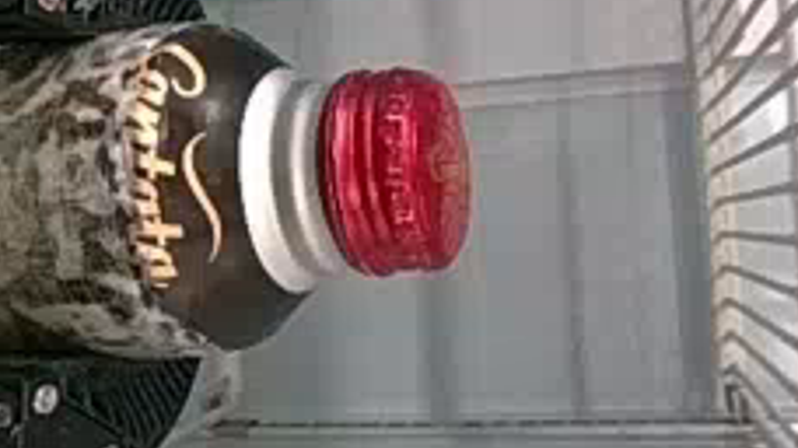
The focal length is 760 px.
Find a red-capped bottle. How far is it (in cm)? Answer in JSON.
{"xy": [106, 197], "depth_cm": 11.7}
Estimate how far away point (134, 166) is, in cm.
11.6
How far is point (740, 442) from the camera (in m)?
0.355
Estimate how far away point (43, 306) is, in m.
0.127
